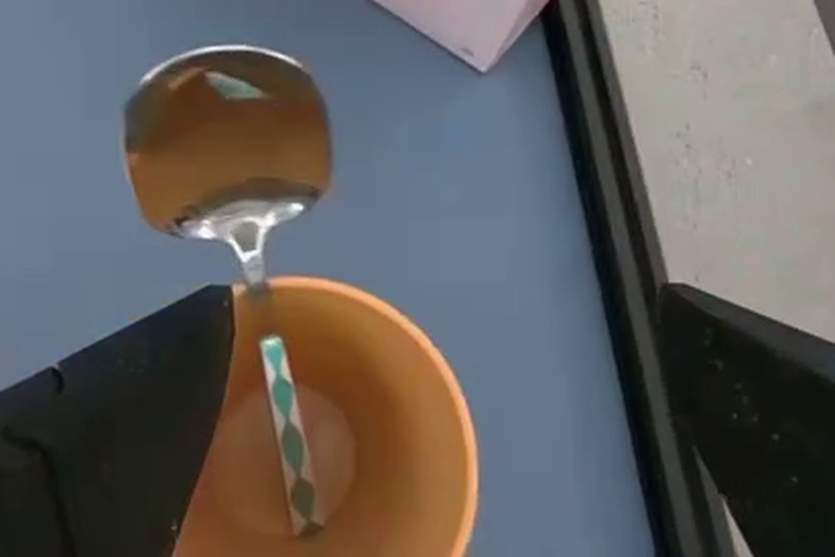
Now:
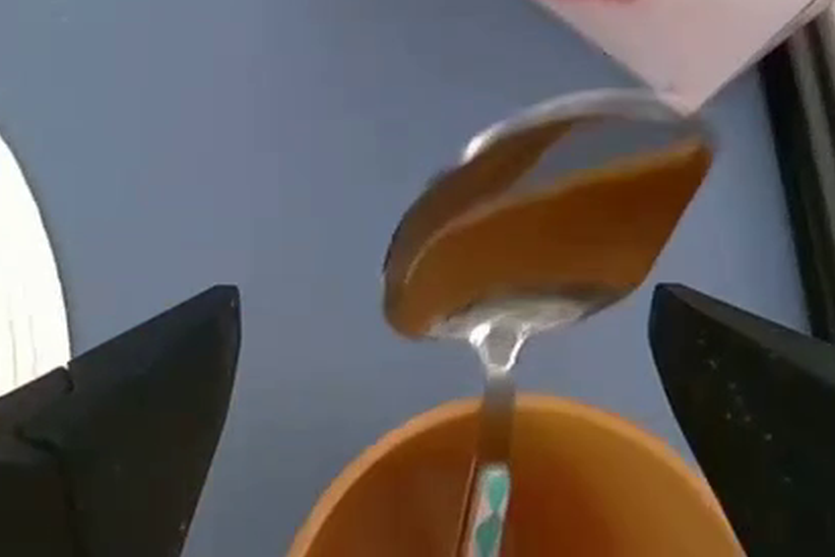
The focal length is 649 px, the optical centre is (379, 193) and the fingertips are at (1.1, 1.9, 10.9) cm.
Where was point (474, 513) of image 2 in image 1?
[265, 374]
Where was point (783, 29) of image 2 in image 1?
out of view
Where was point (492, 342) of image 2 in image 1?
[241, 237]
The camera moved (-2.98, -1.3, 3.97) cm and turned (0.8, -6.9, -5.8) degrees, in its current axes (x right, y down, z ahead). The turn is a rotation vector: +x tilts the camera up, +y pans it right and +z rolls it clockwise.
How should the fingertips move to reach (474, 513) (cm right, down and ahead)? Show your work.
In image 1: (265, 374)
Lens distortion: small
Corrected for the turn = (265, 374) rotated by (-0.8, 6.9, 5.8) degrees = (326, 373)
Parallax in x = 326 − 474 = -148 px
Pixels from centre = 326 − 379 = -53 px
Depth = (focal length × move right − pixels from centre × move ahead) ÷ parallax = (649 × (-2.98) − (-53) × 3.97) ÷ (-148) = (-1934.02 − (-210.41)) ÷ (-148) = -1723.61 ÷ (-148) = 11.6 cm
Right of the camera = (x − centre x) × depth ÷ focal length = (474 − 379) × 11.6 ÷ 649 = 1.7 cm
Down from the camera = (y − centre y) × depth ÷ focal length = (513 − 193) × 11.6 ÷ 649 = 5.7 cm
Offset = (right, down, depth) − fingertips = (1.7, 5.7, 11.6) − (1.1, 1.9, 10.9) = (0.6, 3.8, 0.7) cm
Between the fingers? no
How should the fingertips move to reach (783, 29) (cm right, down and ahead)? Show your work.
In image 1: out of view, so can't triangulate
Depth ≈ 19.4 cm
Right of the camera ≈ 12.2 cm
Down from the camera ≈ -5.0 cm
Offset = (right, down, depth) − fingertips = (12.2, -5.0, 19.4) − (1.1, 1.9, 10.9) = (11.1, -6.9, 8.5) cm
Between the fingers? no
